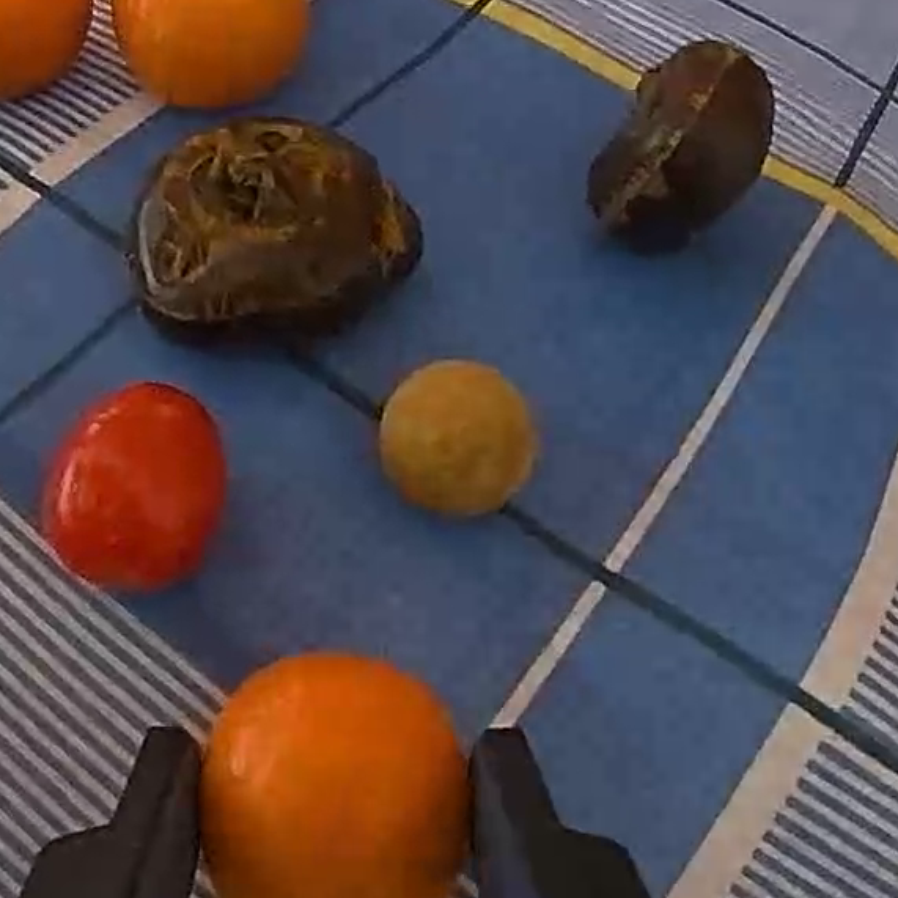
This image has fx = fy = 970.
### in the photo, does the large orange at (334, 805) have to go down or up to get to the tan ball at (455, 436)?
up

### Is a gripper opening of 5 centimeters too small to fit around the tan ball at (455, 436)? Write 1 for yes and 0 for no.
0

